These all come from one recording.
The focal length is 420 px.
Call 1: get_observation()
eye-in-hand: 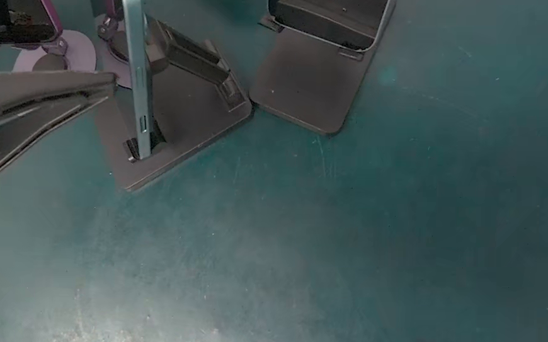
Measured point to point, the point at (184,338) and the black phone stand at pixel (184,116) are 144 mm apart.
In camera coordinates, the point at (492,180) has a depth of 292 mm.
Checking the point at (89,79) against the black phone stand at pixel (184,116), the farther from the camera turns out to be the black phone stand at pixel (184,116).
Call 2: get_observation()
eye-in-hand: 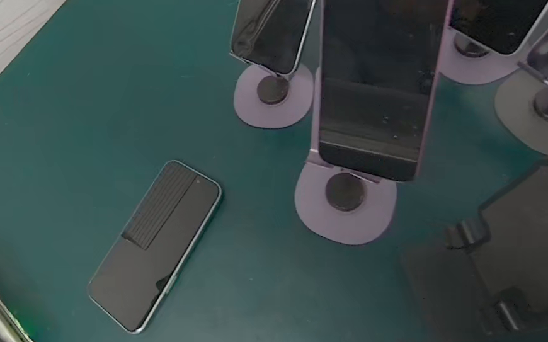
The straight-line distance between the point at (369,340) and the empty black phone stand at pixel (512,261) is 114 mm.
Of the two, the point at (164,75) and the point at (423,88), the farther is the point at (164,75).
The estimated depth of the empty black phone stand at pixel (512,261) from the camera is 297 mm.
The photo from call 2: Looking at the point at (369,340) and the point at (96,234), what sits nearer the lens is the point at (369,340).
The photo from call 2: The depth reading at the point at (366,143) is 321 mm.
